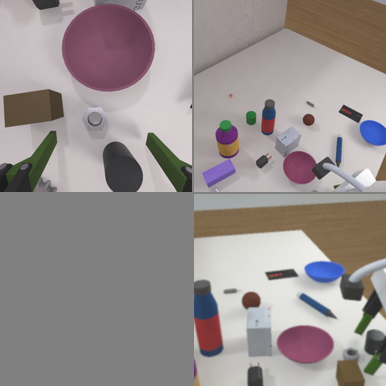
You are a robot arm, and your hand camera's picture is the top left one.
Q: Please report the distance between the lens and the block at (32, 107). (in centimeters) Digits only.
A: 9.3
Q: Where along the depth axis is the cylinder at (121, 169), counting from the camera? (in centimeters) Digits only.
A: 8.8
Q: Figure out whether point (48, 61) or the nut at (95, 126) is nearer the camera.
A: nut at (95, 126)
